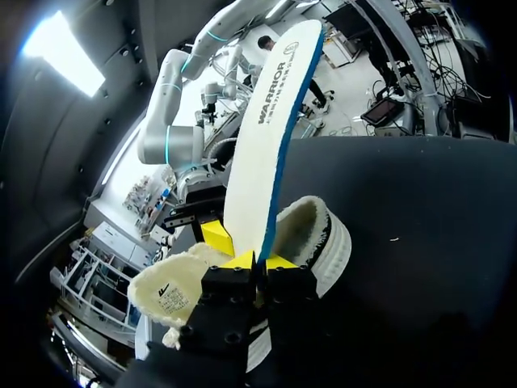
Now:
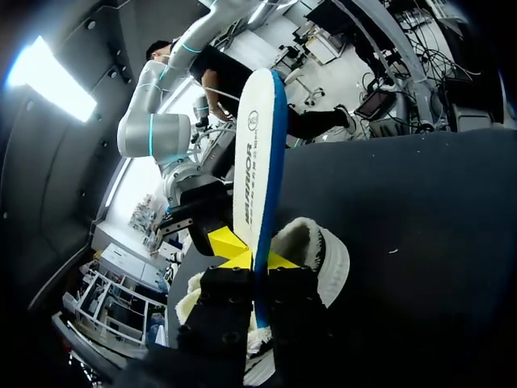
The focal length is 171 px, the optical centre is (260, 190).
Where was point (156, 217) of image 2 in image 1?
[151, 199]
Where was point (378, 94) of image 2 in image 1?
[387, 102]
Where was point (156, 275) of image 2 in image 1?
[145, 258]
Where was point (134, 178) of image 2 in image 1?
[134, 158]
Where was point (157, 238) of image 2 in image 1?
[149, 221]
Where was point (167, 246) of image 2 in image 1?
[159, 230]
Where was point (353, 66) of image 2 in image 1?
[365, 73]
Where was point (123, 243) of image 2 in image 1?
[116, 223]
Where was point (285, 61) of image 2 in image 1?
hidden
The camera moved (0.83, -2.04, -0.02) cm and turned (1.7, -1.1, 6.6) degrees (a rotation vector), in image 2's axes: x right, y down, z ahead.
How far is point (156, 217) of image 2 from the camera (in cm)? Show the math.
In image 1: (151, 199)
Lens distortion: too large to triangulate
Estimated depth ≈ 418.9 cm
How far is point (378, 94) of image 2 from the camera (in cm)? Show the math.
In image 1: (387, 102)
Lens distortion: too large to triangulate
Estimated depth ≈ 72.6 cm
